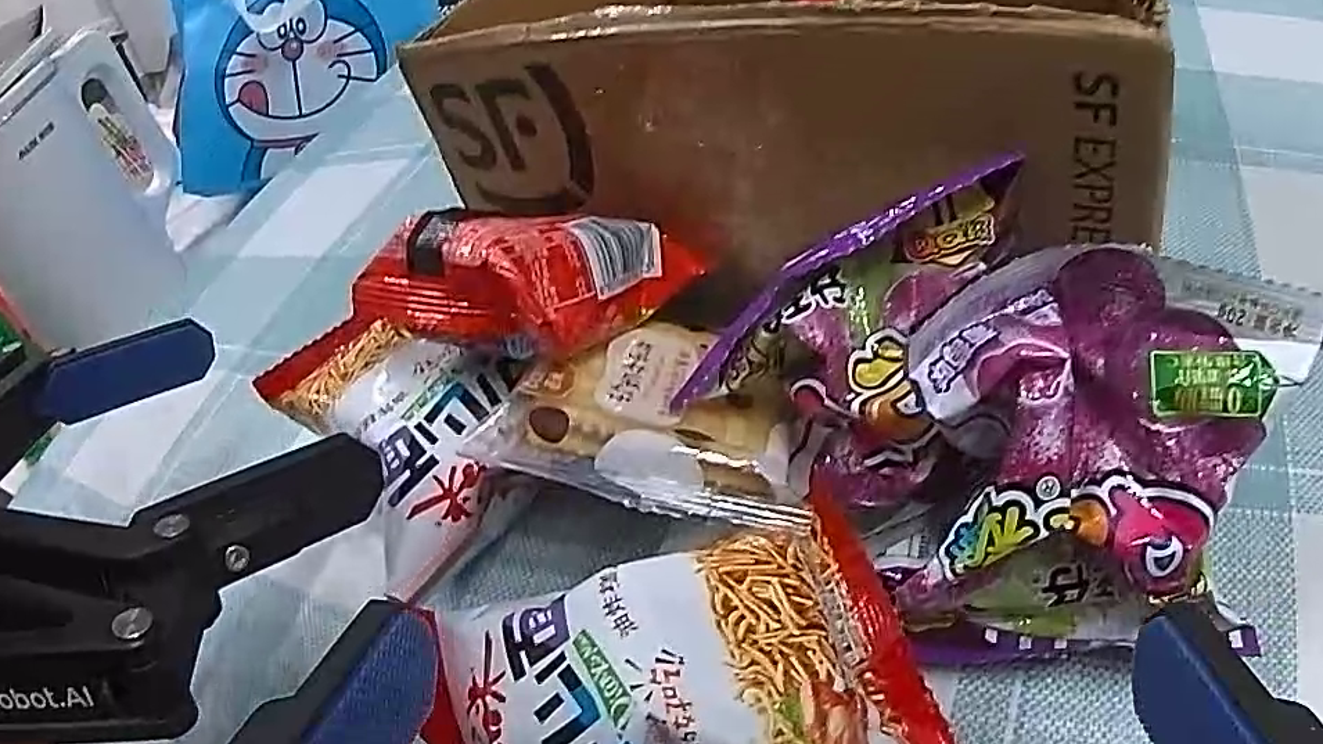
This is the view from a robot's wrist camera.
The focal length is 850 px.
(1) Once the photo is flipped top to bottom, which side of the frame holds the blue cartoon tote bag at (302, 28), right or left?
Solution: left
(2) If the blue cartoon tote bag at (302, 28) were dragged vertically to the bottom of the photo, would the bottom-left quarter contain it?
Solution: yes
